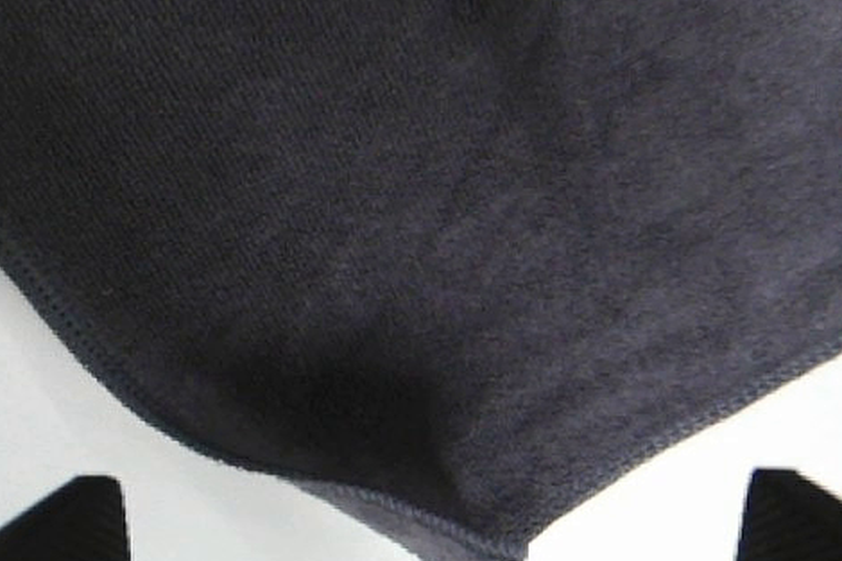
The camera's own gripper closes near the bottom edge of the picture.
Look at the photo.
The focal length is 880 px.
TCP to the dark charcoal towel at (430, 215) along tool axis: 0.08 m
